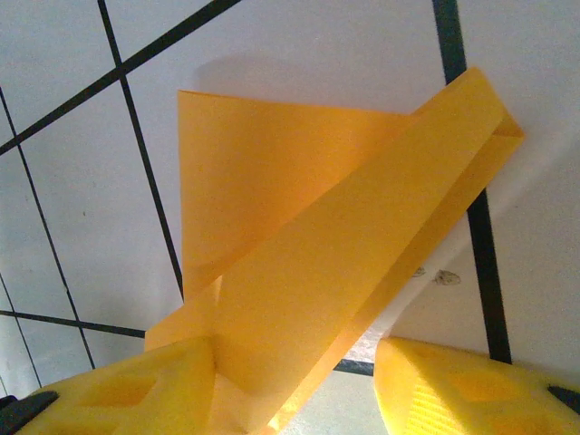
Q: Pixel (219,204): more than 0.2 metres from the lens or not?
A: no
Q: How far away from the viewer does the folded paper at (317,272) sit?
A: I'd say 0.079 metres.
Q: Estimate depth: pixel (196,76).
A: It's roughly 0.102 metres from the lens.
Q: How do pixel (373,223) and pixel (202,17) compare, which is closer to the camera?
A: Pixel (373,223) is closer.
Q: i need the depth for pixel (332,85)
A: Pixel (332,85) sits about 0.080 metres away.
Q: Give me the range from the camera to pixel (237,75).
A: Roughly 0.094 metres from the viewpoint.
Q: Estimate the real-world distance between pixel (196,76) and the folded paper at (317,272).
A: 0.066 metres
